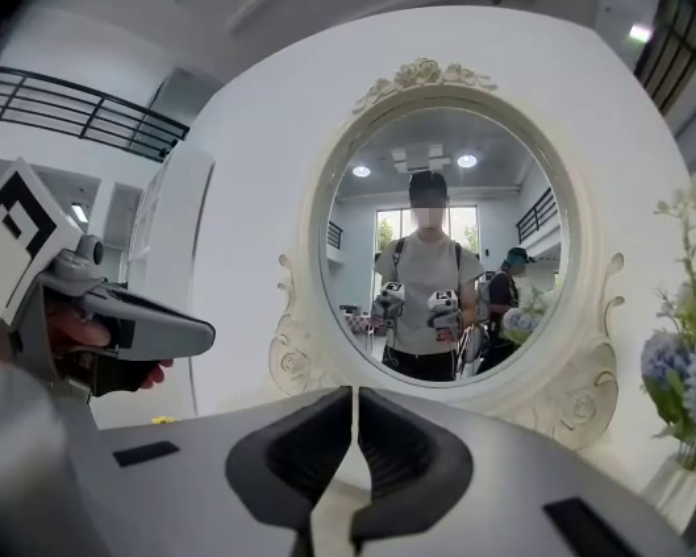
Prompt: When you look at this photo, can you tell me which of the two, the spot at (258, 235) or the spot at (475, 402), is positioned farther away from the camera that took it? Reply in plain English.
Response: the spot at (258, 235)

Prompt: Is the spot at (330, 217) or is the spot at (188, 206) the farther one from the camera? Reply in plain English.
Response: The spot at (188, 206) is deeper.

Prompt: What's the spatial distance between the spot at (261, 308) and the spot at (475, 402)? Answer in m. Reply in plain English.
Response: It comes to 0.586 m.

